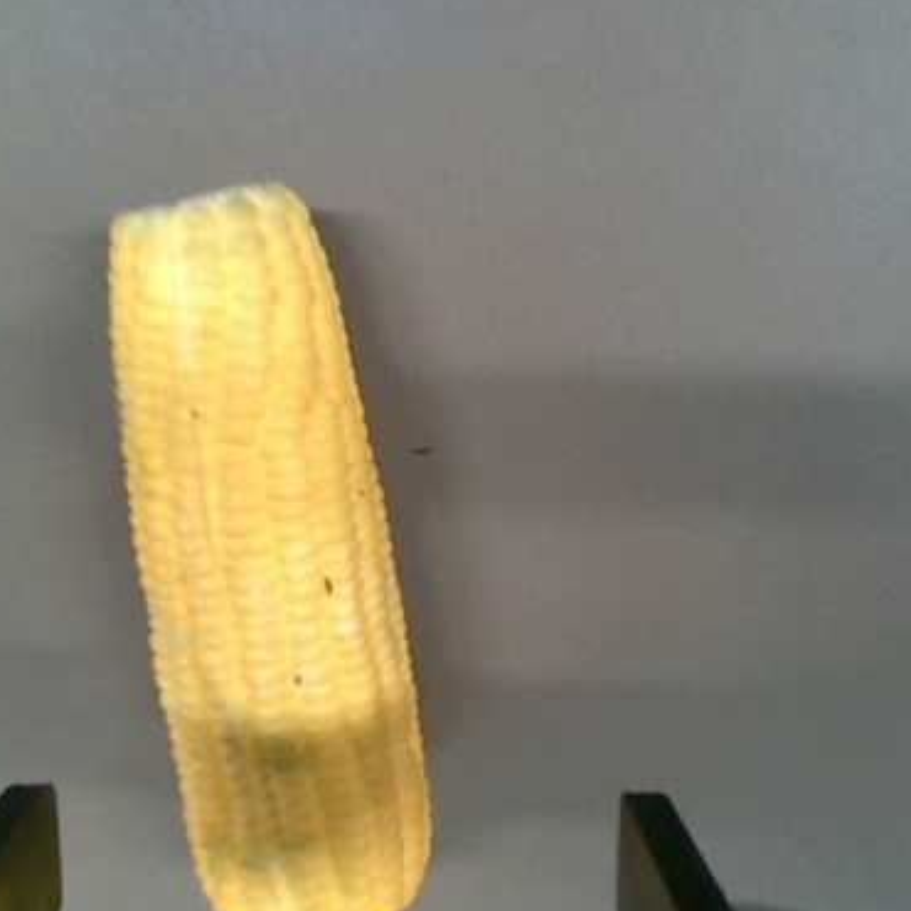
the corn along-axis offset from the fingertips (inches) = 0.2
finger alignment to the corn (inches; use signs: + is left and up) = [+0.6, +2.0]
